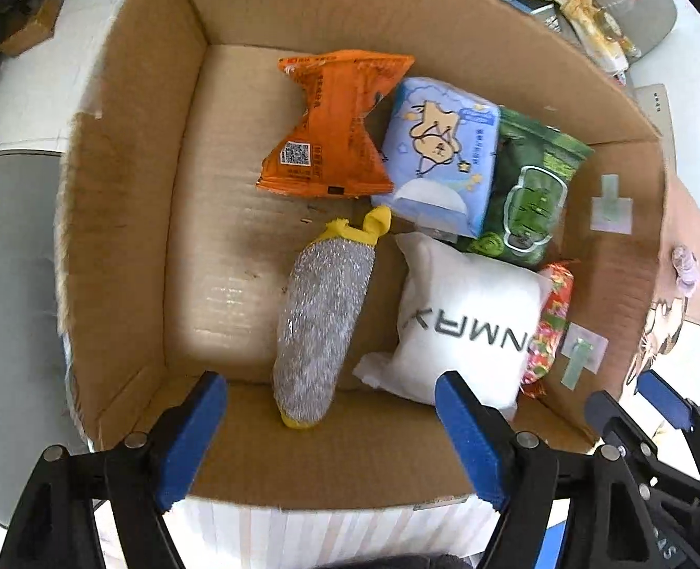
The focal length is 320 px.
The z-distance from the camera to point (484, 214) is 20 centimeters.
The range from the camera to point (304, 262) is 18 centimeters.
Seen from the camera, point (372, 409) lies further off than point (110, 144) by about 11 centimeters.
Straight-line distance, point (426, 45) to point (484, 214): 12 centimeters.
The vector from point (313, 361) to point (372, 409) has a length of 6 centimeters.
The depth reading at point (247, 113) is 18 centimeters.
